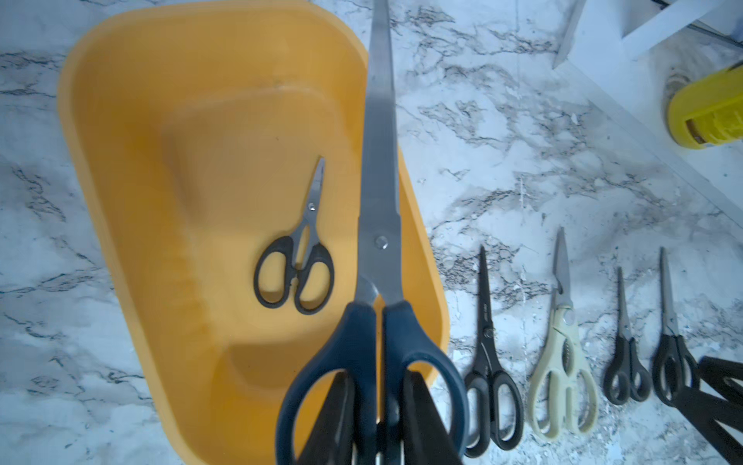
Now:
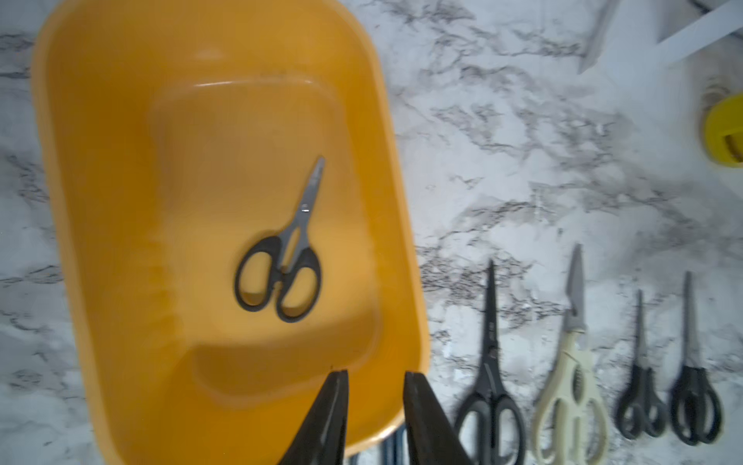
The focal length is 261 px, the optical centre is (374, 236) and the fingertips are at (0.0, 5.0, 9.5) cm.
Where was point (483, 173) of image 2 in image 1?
[470, 165]
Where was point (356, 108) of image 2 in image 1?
[351, 110]
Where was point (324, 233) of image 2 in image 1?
[331, 228]
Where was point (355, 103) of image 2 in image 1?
[350, 105]
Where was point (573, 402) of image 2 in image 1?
[564, 373]
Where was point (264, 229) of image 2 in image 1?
[275, 231]
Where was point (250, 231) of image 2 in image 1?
[263, 234]
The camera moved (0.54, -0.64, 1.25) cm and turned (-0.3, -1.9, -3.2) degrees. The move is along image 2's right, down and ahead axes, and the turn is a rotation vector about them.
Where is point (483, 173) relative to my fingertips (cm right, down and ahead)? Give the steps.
Match in image 1: (470, 165)
Lens distortion: small
Without the rotation = (470, 165) rotated by (0.3, 1.9, 3.2) degrees = (484, 168)
Disparity in y = 168 - 173 = -5 px, too small to triangulate
Estimated depth ≈ 24.2 cm
Right of the camera ≈ 10.1 cm
Down from the camera ≈ -5.5 cm
Offset = (right, down, depth) - fingertips = (10.1, -5.5, 24.2) - (0.0, 5.0, 9.5) = (10.1, -10.5, 14.7) cm
Is that point where the fingertips would close? no
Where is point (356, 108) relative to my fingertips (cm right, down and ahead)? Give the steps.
Match in image 1: (351, 110)
Lens distortion: small, but non-square pixels can throw off triangulation
Estimated depth ≈ 18.4 cm
Right of the camera ≈ -1.3 cm
Down from the camera ≈ -8.5 cm
Offset = (right, down, depth) - fingertips = (-1.3, -8.5, 18.4) - (0.0, 5.0, 9.5) = (-1.3, -13.5, 8.9) cm
Is that point where the fingertips would close? no
